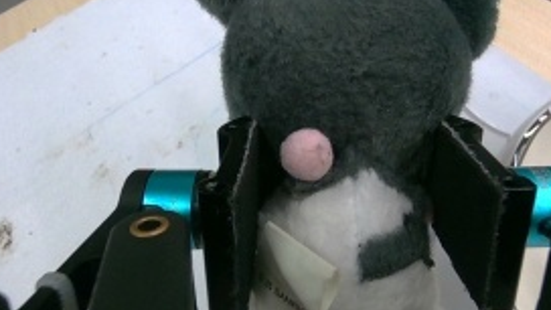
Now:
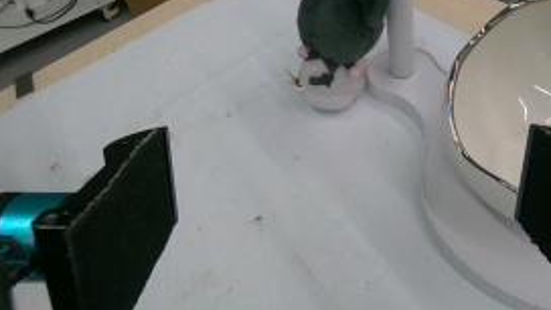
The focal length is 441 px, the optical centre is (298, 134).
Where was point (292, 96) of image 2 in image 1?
hidden
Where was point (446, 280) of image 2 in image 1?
out of view
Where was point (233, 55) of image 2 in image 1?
[189, 51]
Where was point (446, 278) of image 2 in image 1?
out of view
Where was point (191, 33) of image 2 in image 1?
[135, 12]
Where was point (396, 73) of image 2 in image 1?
hidden
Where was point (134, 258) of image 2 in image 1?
on the gripper
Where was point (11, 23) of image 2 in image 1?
out of view
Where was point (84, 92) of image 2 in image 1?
out of view
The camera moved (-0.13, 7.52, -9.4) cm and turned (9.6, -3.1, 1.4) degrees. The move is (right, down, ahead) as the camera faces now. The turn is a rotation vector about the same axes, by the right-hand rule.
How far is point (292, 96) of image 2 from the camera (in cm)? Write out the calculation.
In image 1: hidden, so can't triangulate
Depth ≈ 38.2 cm
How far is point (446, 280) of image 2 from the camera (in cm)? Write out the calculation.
In image 1: out of view, so can't triangulate
Depth ≈ 25.4 cm
